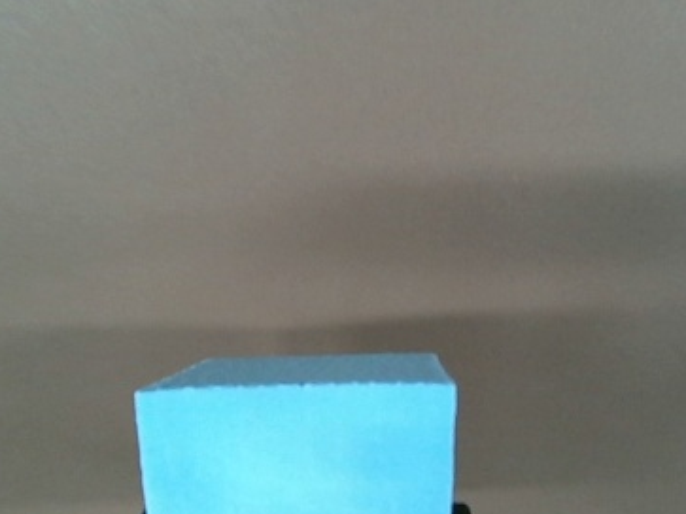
> Looking at this photo, what's the depth of point <607, 286> (mm)? Number only.
247
> what's the real distance point <112, 384> to point <335, 316>
In mm, please. Number only.
81
> Can you tell how far point <188, 65> is from the camera (mm)? Number only.
231
> depth from camera for point <435, 320>
In mm, please. Number only.
250
> In this picture, how far from the camera is point <167, 144> (mm)? Number only.
236
> Could you estimate how far point <112, 384> is from the camera (mm)? Number only.
255
> What's the camera depth reading for point <335, 316> (mm)? Number only.
250
> Please verify whether the lens is less than 500 mm from point <257, 176>. (Y/N)
Y
